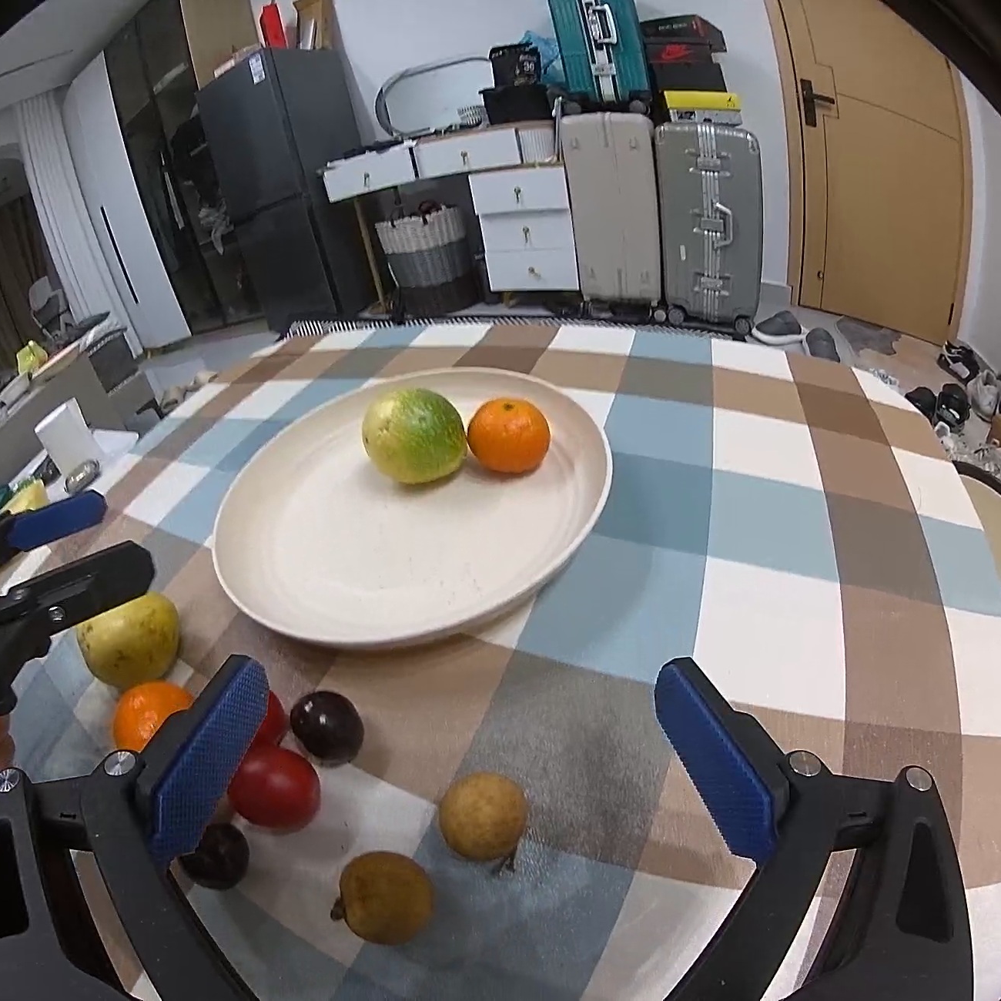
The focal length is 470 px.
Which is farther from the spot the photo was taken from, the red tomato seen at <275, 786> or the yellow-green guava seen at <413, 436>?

The yellow-green guava.

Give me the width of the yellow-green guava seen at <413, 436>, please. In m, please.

0.049 m.

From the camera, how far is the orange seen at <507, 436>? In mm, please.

218 mm.

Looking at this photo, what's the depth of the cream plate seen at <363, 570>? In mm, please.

211 mm.

